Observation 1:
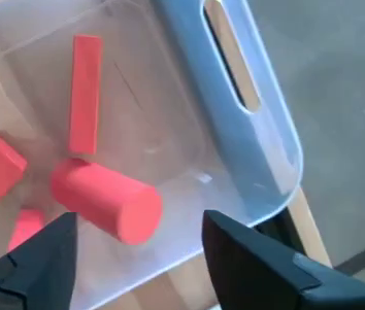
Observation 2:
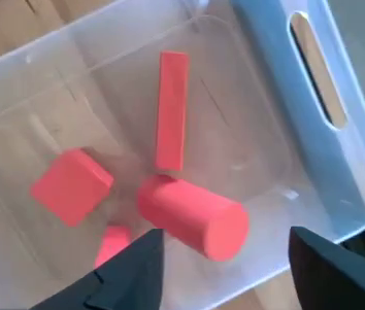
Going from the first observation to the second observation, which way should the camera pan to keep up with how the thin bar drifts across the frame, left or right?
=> Right
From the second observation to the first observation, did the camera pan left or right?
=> Right
